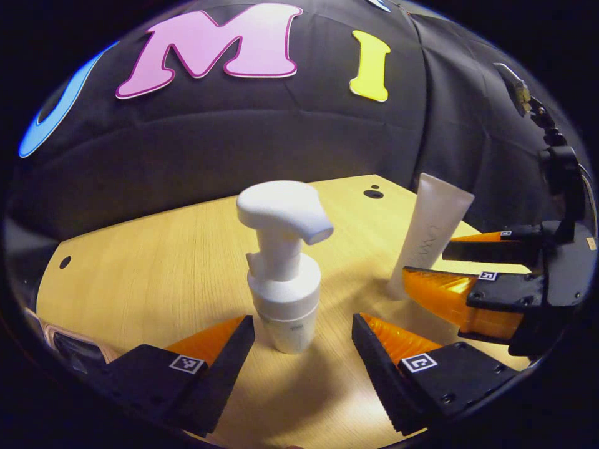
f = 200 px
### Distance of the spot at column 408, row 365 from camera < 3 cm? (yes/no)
no

